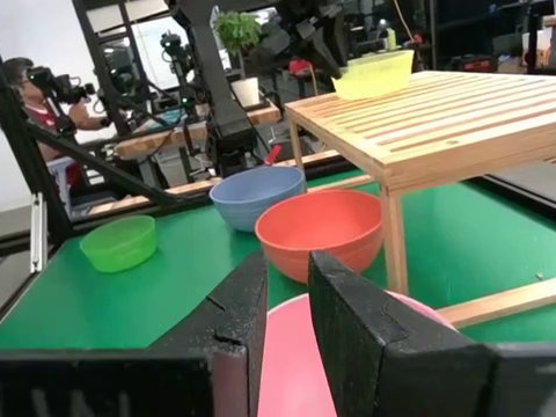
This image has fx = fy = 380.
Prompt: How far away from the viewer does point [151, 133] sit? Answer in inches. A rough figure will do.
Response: approx. 75 inches

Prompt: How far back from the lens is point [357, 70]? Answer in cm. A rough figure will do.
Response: approx. 50 centimetres

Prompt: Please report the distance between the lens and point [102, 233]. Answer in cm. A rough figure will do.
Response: approx. 62 centimetres

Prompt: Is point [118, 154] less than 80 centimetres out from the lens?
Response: no

